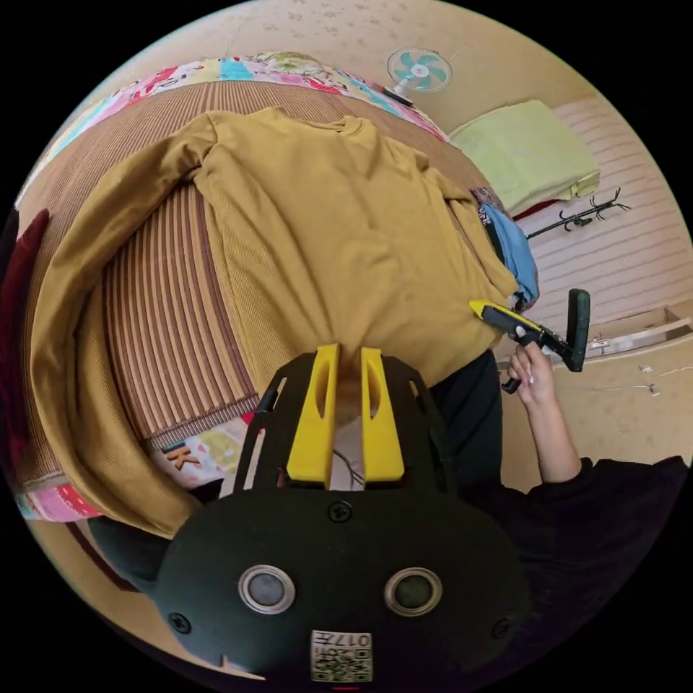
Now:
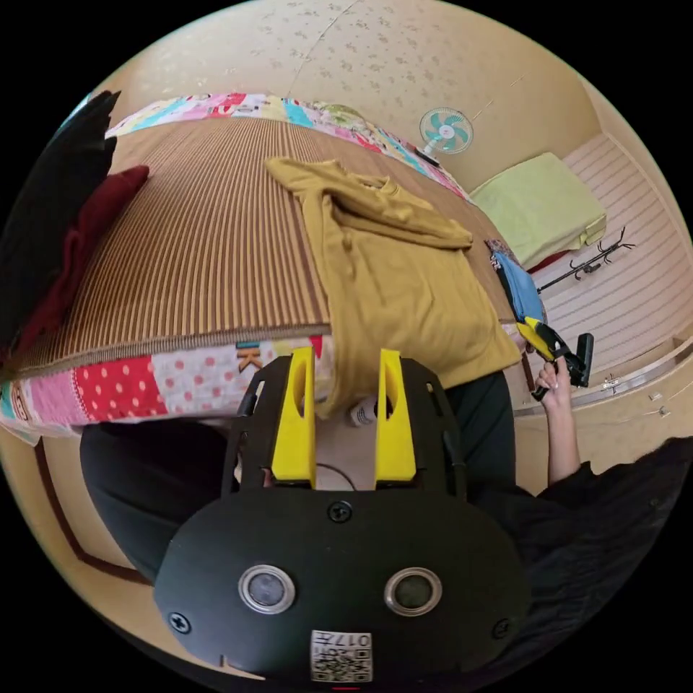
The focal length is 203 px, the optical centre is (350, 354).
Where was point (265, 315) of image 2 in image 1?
[176, 401]
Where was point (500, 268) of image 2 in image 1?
[490, 223]
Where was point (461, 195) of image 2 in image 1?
[440, 137]
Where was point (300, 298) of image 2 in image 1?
[213, 359]
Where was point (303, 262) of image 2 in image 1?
[210, 292]
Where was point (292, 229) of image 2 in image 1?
[193, 238]
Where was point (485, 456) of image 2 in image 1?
[472, 453]
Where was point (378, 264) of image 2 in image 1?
[326, 261]
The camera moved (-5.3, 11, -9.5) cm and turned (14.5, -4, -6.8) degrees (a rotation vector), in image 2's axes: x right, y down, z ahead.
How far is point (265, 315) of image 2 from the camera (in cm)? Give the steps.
Match in image 1: (176, 401)
Lens distortion: too large to triangulate
Depth ≈ 24.1 cm
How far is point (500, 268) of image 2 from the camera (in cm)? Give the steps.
Match in image 1: (490, 223)
Lens distortion: too large to triangulate
Depth ≈ 76.3 cm
